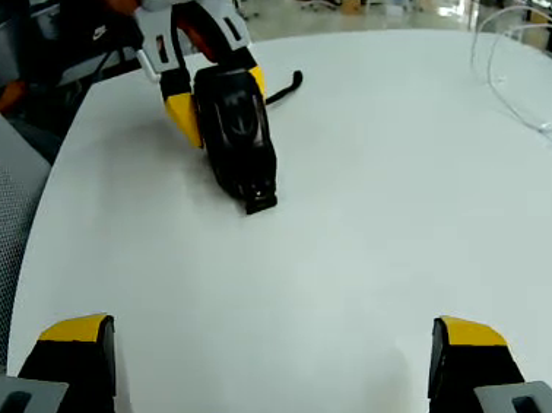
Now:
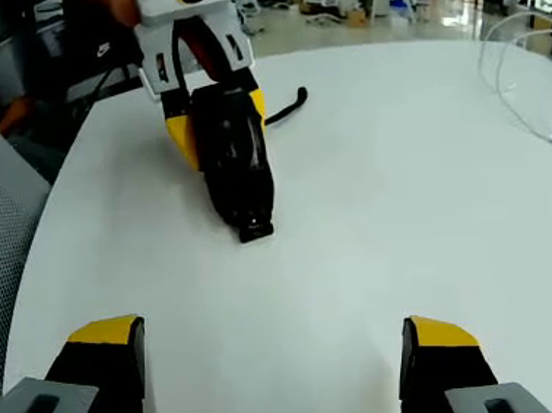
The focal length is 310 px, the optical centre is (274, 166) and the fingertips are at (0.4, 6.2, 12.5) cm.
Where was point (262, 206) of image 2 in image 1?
[266, 178]
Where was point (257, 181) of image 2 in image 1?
[261, 156]
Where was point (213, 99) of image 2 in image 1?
[216, 78]
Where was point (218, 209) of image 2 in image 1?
[221, 183]
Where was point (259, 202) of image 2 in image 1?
[263, 175]
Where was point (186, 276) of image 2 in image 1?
[188, 249]
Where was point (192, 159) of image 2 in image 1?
[193, 137]
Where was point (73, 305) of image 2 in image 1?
[74, 286]
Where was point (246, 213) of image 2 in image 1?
[250, 187]
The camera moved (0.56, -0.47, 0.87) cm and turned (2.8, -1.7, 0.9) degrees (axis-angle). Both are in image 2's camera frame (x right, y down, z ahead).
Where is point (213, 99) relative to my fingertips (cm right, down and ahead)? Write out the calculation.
In image 1: (216, 78)
Lens distortion: too large to triangulate
Estimated depth ≈ 20.8 cm
Right of the camera = (x - centre x) × depth / focal length = (213 - 274) × 20.8 / 310 = -4.1 cm
Down from the camera = (y - centre y) × depth / focal length = (99 - 166) × 20.8 / 310 = -4.5 cm
From the fingertips = (right, down, depth) - fingertips = (-4.1, -4.5, 20.8) - (0.4, 6.2, 12.5) = (-4.5, -10.7, 8.3) cm
Between the fingers? no
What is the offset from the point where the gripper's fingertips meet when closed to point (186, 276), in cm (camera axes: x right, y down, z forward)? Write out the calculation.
In image 1: (188, 249)
Lens distortion: too large to triangulate
Estimated depth ≈ 18.5 cm
Right of the camera ≈ -5.6 cm
Down from the camera ≈ 7.1 cm
From the fingertips = (right, down, depth) - fingertips = (-5.6, 7.1, 18.5) - (0.4, 6.2, 12.5) = (-6.0, 0.9, 6.0) cm
Between the fingers? no
